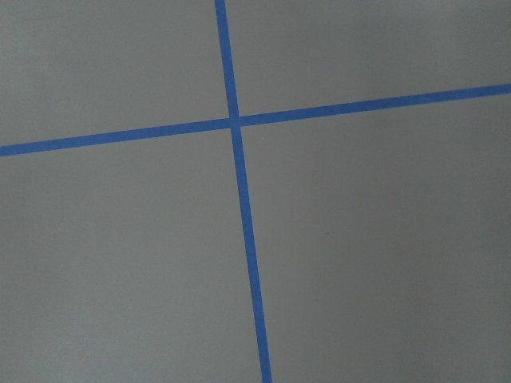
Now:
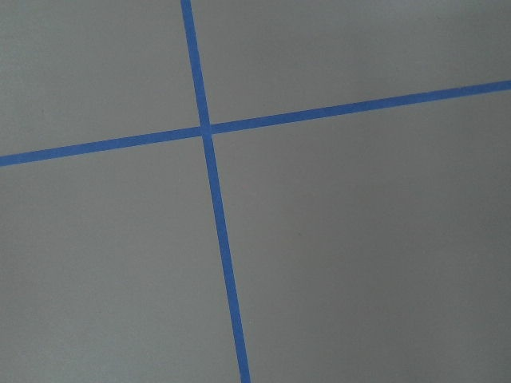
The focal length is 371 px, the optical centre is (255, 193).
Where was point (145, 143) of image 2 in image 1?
[172, 133]
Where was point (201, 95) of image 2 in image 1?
[231, 85]
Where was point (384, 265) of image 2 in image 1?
[414, 267]
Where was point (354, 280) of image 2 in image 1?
[383, 282]
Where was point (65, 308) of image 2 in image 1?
[87, 299]
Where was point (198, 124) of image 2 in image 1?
[227, 116]
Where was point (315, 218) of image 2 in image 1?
[345, 216]
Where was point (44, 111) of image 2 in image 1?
[70, 98]
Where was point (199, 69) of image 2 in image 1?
[229, 59]
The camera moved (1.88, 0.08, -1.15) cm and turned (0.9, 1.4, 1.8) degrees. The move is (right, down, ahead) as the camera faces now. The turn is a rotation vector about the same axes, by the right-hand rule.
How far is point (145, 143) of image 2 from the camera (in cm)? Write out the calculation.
In image 1: (172, 133)
Lens distortion: small
Without the rotation = (172, 133) rotated by (-0.9, -1.4, -1.8) degrees = (161, 141)
Parallax in x = 161 - 145 = 16 px
Pixels from centre = 161 - 255 = -94 px
Depth = (focal length * move right - pixels from centre * move ahead) / parallax = (371 * 1.88 - (-94) * (-1.15)) / 16 = (697.48 - 108.1) / 16 = 589.38 / 16 = 36.8 cm
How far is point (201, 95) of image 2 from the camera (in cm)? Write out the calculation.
In image 1: (231, 85)
Lens distortion: small
Without the rotation = (231, 85) rotated by (-0.9, -1.4, -1.8) degrees = (219, 92)
Parallax in x = 219 - 201 = 18 px
Pixels from centre = 219 - 255 = -36 px
Depth = (focal length * move right - pixels from centre * move ahead) / parallax = (371 * 1.88 - (-36) * (-1.15)) / 18 = (697.48 - 41.4) / 18 = 656.08 / 18 = 36.4 cm
